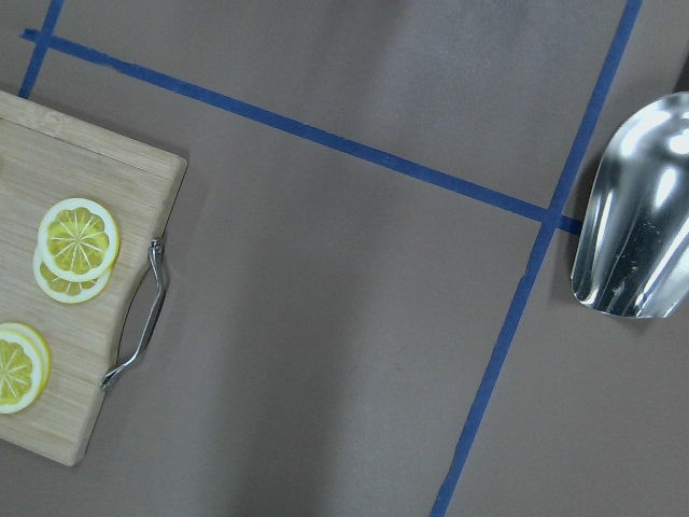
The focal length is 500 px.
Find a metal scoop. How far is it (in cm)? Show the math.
Position in the image: (630, 271)
Edges: (629, 119), (629, 317)
Size in pixels = 317 - 119 = 198 px
Physical size ≈ 12.9 cm
Distance = focal length * physical size / size in pixels = 500 * 12.9 / 198 = 32.6 cm
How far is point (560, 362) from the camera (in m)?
0.347
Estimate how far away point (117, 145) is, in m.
0.354
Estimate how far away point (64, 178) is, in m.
0.357
